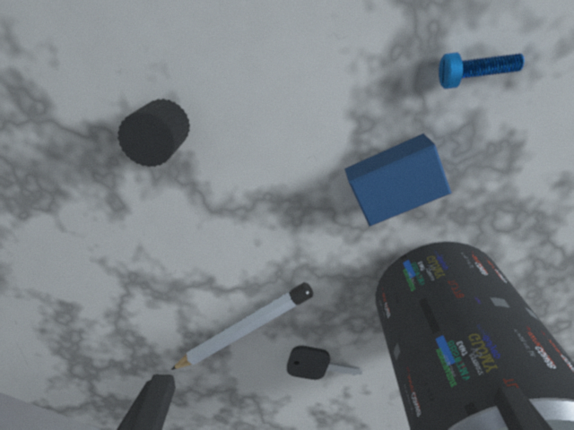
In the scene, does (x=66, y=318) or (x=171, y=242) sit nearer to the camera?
(x=171, y=242)

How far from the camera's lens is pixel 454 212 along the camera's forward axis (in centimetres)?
21.7

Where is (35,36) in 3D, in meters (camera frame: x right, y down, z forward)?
(-0.115, -0.082, 0.179)

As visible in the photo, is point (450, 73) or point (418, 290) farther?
point (418, 290)

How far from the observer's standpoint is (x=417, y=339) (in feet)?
0.578

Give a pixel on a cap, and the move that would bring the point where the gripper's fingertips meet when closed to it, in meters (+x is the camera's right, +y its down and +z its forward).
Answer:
(153,133), offset (-0.073, -0.093, 0.040)

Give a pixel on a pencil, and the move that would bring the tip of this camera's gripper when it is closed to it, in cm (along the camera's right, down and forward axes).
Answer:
(247, 324), offset (-4.0, 1.2, 11.5)

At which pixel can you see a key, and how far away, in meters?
(315, 364), 0.268 meters

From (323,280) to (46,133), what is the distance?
172 millimetres

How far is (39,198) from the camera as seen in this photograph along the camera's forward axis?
0.713ft

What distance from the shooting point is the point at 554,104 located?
0.189m

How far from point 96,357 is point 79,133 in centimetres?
16.3

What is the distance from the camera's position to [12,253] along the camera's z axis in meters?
0.235

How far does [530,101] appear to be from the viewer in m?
0.188

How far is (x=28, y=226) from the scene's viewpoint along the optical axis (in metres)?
0.226

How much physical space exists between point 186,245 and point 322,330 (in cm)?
10.5

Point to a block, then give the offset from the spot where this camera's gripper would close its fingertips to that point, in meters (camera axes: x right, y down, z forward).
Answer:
[398,179], offset (0.037, -0.074, 0.057)

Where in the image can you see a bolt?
(475, 67)

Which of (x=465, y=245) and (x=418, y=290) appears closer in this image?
(x=418, y=290)

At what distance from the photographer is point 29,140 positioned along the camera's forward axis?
202 millimetres

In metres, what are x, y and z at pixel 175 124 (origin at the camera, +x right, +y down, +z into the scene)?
(-0.050, -0.041, 0.176)

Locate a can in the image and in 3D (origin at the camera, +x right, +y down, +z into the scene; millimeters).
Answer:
[467,341], at (73, 51, 158)
